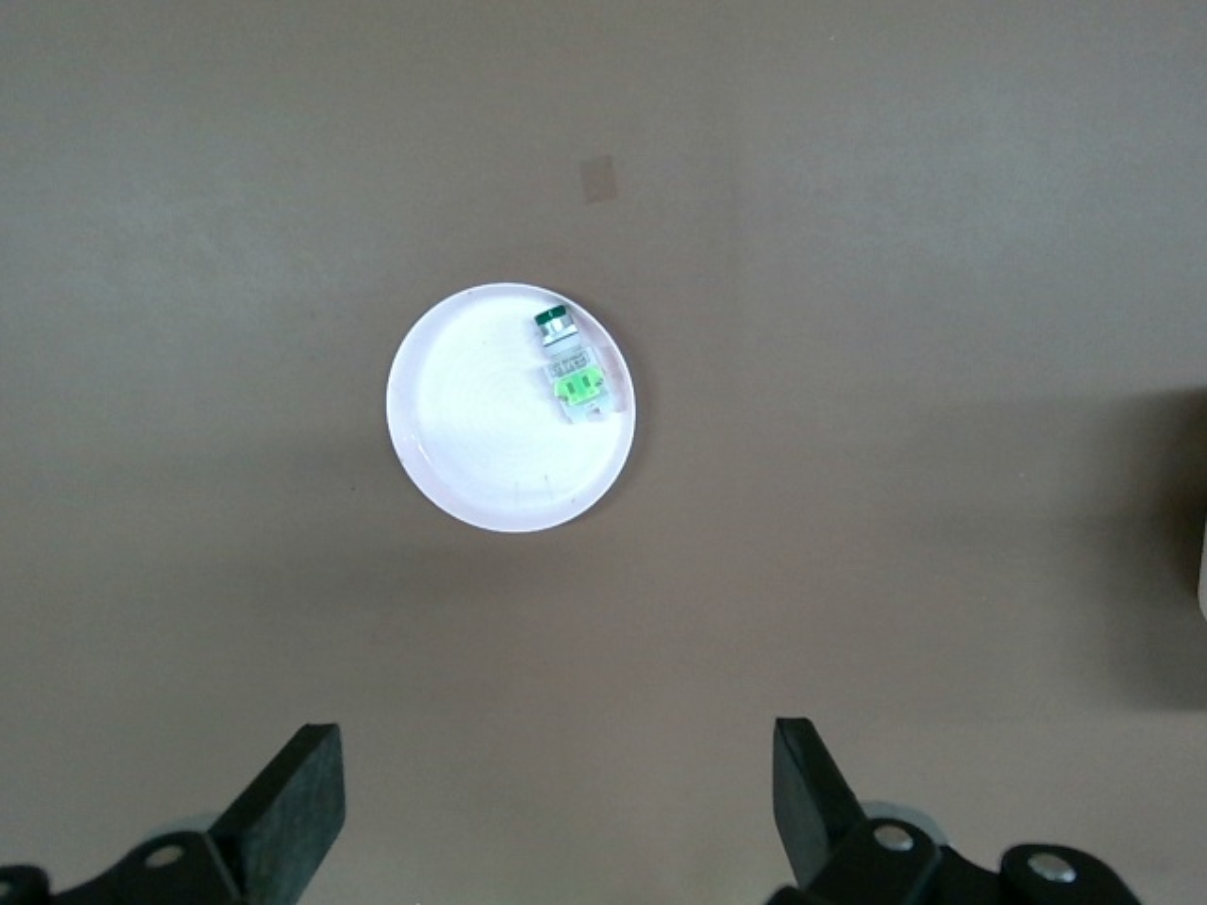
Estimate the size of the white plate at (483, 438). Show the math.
Real size ≈ 18.5 cm
Edges: (511, 283), (511, 530)
Apparent size = 530 - 283 = 247 px
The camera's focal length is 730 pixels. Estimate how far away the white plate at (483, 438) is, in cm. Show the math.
Depth = focal length · real size / apparent size = 730 · 18.5 / 247 = 54.7 cm
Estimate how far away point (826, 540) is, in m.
0.562
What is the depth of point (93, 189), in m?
0.542
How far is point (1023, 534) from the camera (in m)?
0.551
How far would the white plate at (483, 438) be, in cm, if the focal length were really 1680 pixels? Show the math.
Depth = focal length · real size / apparent size = 1680 · 18.5 / 247 = 125.8 cm
